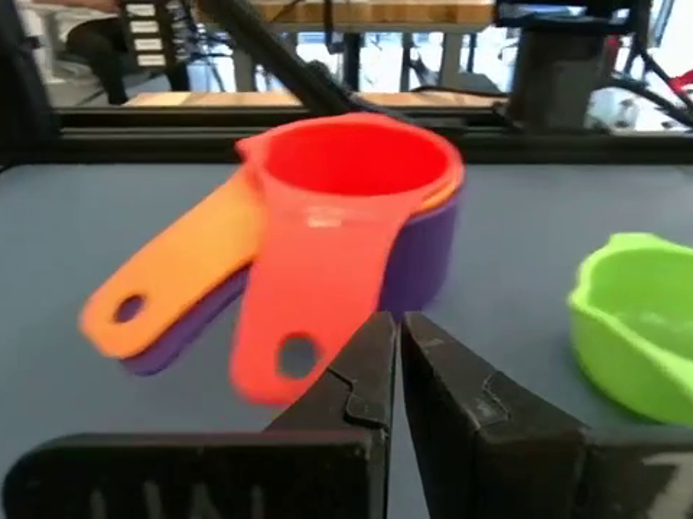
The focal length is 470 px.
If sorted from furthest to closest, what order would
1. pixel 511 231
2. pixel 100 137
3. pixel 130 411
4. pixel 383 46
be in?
pixel 383 46
pixel 100 137
pixel 511 231
pixel 130 411

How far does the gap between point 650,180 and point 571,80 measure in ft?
0.264

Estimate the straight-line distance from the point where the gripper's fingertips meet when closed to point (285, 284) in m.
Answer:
0.036

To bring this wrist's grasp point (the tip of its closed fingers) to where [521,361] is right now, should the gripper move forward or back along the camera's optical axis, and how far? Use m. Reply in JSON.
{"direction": "forward", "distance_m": 0.058}

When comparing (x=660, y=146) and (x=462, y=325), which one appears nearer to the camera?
(x=462, y=325)

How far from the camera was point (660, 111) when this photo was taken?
0.313 m

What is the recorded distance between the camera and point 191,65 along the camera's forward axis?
1340mm

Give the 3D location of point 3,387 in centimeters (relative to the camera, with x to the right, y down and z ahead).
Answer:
(-11.8, 4.4, 16.4)

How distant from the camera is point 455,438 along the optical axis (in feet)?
0.214

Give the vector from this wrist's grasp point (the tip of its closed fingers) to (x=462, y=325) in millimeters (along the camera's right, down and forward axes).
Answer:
(32, 8, 74)

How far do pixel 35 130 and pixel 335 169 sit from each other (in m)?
0.229

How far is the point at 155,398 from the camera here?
15.9cm

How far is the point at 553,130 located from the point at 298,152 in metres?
0.203

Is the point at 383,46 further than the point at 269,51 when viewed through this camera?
Yes

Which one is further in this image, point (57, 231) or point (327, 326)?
point (57, 231)

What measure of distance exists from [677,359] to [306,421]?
0.112 meters

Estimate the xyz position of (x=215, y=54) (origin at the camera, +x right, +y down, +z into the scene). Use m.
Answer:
(-0.360, -0.568, 1.302)

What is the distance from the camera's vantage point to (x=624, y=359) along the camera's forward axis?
0.443 feet

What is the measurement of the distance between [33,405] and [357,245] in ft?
0.399

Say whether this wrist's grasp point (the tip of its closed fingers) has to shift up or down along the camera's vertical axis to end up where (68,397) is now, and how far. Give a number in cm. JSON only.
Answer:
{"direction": "down", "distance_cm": 2.8}

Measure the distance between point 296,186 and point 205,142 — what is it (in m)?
0.146

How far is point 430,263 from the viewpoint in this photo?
0.169 meters

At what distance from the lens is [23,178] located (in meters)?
0.296

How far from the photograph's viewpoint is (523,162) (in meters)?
0.308

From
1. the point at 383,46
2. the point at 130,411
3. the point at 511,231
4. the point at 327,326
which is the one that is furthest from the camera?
the point at 383,46

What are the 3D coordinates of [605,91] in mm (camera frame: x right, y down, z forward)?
(178, -116, 316)

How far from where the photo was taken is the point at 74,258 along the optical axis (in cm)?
22.6
